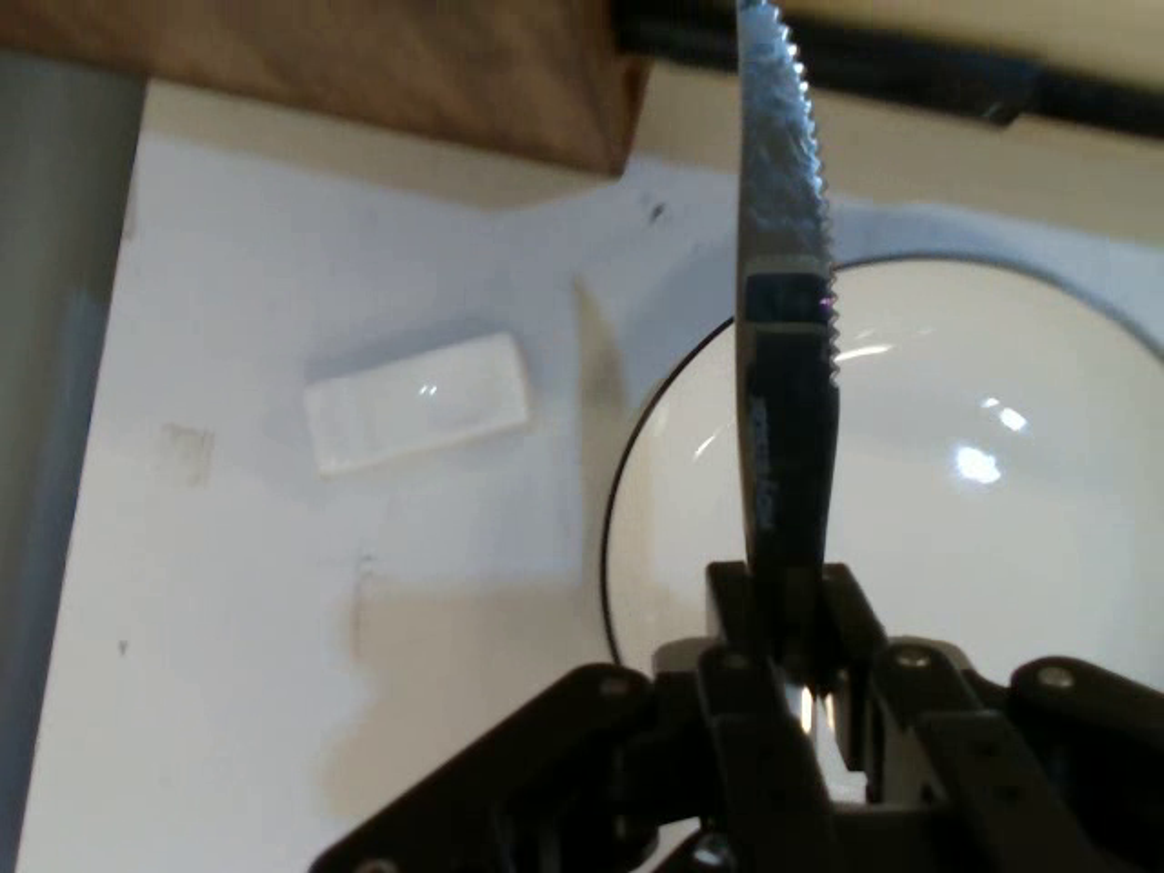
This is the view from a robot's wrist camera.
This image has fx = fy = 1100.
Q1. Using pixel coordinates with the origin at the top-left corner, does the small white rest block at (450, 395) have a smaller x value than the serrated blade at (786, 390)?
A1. Yes.

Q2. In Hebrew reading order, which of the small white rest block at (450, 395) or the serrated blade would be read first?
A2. The serrated blade.

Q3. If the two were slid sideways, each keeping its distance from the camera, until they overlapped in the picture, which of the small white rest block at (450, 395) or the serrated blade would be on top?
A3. The serrated blade.

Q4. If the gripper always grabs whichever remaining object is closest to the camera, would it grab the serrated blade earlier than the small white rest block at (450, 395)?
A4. Yes.

